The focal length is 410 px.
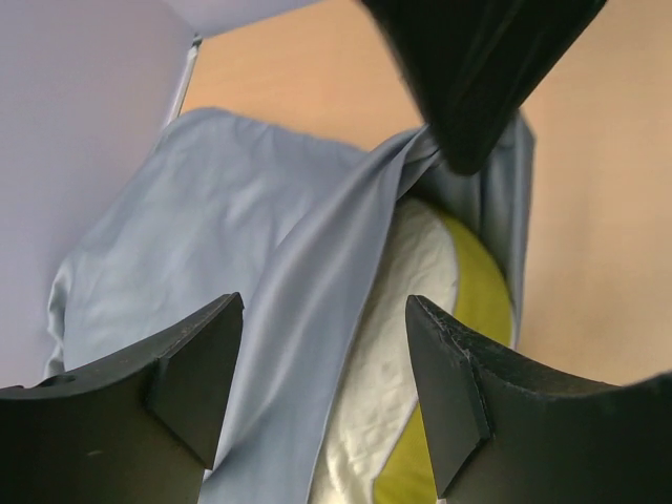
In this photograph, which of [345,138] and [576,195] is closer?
[576,195]

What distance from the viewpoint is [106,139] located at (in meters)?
0.60

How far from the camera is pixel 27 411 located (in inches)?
1.91

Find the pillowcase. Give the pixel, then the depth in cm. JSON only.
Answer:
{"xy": [190, 232], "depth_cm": 43.2}

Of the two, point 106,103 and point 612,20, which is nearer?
point 612,20

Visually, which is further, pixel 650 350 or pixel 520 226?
pixel 650 350

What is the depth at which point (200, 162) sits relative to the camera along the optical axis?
1.498ft

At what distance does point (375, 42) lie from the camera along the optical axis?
0.51 metres

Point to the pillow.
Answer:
[391,326]

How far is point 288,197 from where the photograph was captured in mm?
379

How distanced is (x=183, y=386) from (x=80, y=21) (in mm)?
671

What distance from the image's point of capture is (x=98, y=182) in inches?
23.43

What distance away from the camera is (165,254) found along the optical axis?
44.3 centimetres

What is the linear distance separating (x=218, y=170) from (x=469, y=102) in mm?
343

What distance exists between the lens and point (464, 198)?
0.19m

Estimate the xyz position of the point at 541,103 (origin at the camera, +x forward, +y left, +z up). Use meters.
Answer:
(0.382, -0.190, 0.145)

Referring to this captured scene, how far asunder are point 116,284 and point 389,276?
1.275ft

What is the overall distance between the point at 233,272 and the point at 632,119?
14.74 inches

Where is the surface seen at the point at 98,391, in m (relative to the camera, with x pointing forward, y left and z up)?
(0.065, 0.038, -0.021)
